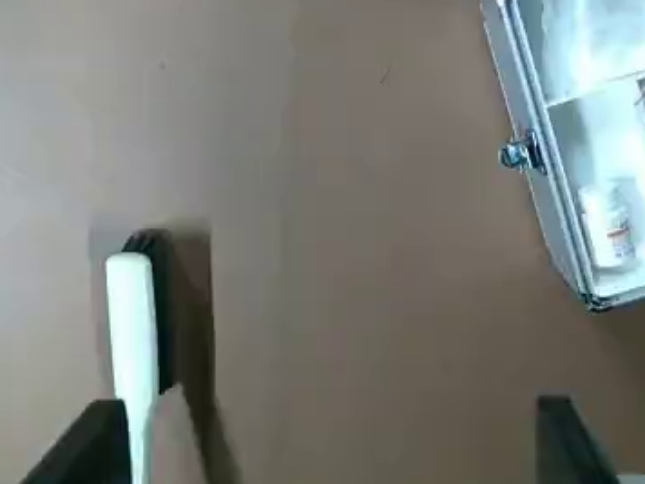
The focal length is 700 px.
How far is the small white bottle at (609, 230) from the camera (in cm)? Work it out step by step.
Real size ≈ 6.1 cm
Edges: (599, 184), (617, 267)
Size in the image = √((617 - 599)² + (267 - 184)²) = 85 px
Distance = focal length · real size / size in the image = 700 · 6.1 / 85 = 50.2 cm
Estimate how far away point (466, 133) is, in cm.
60.7
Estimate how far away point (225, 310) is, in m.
0.635
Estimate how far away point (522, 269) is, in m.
0.622
